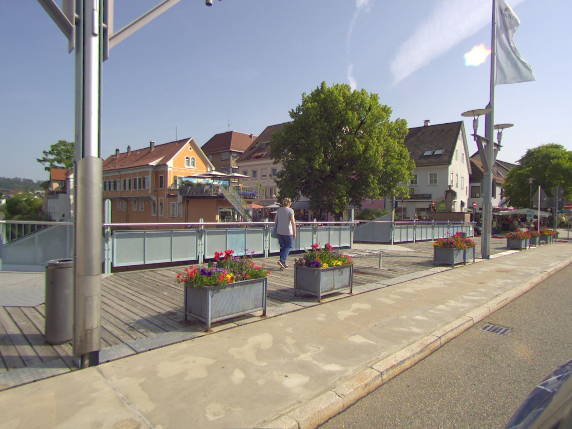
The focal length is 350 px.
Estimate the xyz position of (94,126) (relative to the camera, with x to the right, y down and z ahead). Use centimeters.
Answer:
(-166, -73, 297)

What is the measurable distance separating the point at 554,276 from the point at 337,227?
20.1 ft

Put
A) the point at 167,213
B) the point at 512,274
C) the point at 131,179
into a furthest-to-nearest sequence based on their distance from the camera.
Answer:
1. the point at 131,179
2. the point at 167,213
3. the point at 512,274

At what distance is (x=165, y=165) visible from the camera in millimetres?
48711

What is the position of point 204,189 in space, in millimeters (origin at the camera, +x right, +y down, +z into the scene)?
(-10672, -3170, 45624)

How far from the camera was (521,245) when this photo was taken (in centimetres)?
1575

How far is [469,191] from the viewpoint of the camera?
1986 inches

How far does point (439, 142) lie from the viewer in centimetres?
4514

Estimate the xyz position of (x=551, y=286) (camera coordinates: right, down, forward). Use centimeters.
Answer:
(569, 148, 806)

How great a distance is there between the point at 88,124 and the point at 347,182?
28.1m

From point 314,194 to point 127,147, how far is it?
46.3m

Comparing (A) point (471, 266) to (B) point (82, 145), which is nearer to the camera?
(B) point (82, 145)

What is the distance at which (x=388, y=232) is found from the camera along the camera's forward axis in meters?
16.0

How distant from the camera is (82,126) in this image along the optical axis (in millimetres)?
3018

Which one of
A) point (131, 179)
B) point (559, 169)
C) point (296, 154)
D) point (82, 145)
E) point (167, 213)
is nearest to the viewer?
point (82, 145)

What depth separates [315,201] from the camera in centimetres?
3009

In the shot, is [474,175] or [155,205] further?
[474,175]

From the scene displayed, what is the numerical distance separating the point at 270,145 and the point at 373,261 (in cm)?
2449

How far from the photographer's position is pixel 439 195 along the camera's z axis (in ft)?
140

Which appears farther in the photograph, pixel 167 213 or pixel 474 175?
pixel 474 175

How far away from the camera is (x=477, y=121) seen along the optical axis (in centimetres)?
1096

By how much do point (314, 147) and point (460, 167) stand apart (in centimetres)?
2600

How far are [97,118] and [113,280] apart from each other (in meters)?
64.1
